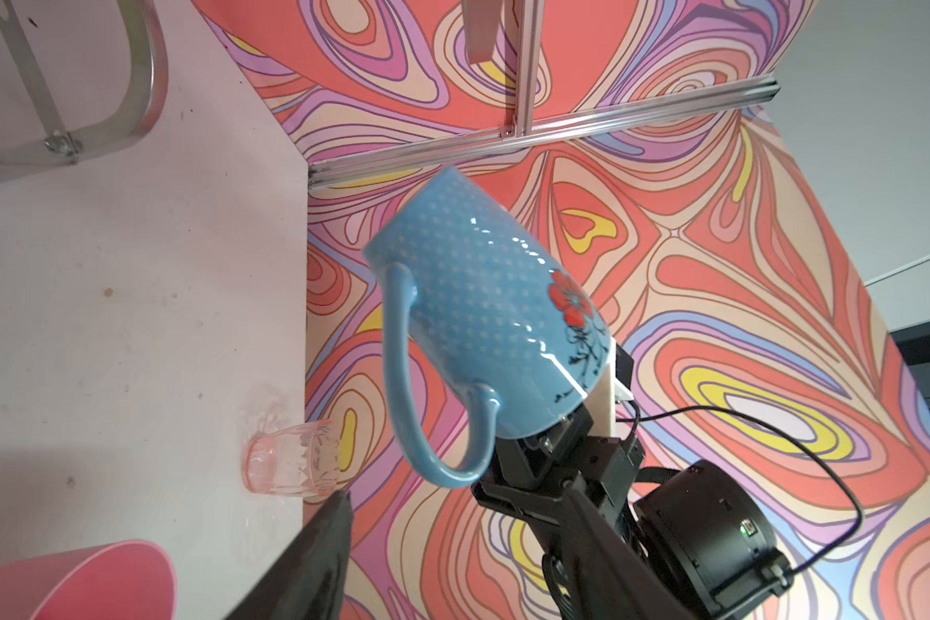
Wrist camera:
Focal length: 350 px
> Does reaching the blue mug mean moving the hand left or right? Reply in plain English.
The blue mug? right.
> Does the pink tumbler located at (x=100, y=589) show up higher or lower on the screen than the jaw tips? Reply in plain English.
In the picture, the pink tumbler located at (x=100, y=589) appears lower than the jaw tips.
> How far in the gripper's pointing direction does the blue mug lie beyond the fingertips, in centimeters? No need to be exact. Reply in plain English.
Something like 6 cm.
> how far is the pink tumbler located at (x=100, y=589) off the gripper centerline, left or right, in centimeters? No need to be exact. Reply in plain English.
Estimate: 21 cm to the left.
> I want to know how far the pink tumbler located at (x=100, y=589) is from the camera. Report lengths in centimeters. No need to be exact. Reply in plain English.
Depth: 21 cm.
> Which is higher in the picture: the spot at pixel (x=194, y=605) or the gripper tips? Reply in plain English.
The gripper tips are higher in the picture.
